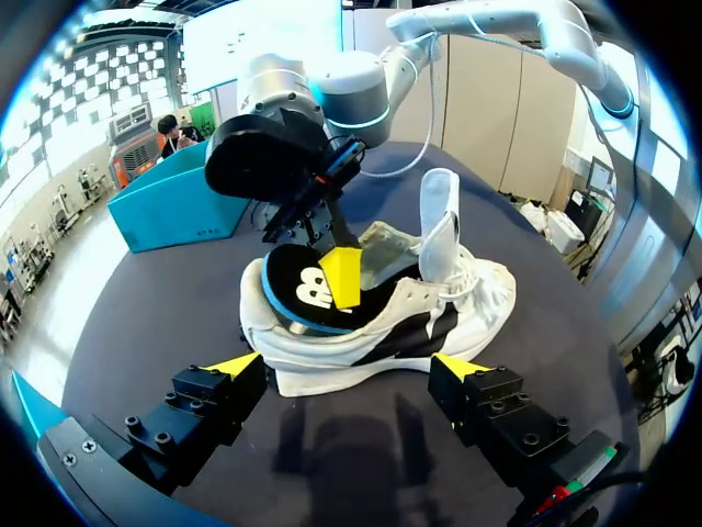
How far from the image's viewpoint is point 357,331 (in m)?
0.151

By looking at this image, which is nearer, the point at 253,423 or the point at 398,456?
the point at 398,456

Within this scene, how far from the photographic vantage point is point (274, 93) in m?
0.171

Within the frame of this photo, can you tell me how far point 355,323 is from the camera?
0.501 ft

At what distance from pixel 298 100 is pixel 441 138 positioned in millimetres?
2160

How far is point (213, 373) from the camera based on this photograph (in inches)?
2.53

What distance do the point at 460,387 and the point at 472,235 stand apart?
14.18 inches

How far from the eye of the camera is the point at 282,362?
15.9 centimetres

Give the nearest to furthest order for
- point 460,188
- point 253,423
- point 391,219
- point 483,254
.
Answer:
point 253,423, point 483,254, point 391,219, point 460,188

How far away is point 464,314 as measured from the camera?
0.576 ft

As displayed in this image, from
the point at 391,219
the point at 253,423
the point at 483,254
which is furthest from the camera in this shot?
the point at 391,219

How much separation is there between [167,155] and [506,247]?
257.9 cm

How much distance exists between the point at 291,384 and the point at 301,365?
45mm

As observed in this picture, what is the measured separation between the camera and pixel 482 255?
33.0cm

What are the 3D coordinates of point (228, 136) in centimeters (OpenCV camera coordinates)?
(-7.9, -8.7, 11.9)

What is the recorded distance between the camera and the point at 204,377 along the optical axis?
0.061m

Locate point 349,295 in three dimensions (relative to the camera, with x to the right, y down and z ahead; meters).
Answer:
(0.000, 0.017, 0.150)

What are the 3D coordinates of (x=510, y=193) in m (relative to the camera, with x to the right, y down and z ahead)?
(1.877, -0.874, 2.117)

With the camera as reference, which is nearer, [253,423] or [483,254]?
[253,423]

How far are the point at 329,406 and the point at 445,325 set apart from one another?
0.410ft

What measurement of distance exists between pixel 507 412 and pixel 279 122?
0.698 feet

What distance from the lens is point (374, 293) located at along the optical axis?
16.8 centimetres

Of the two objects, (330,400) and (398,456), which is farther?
(330,400)
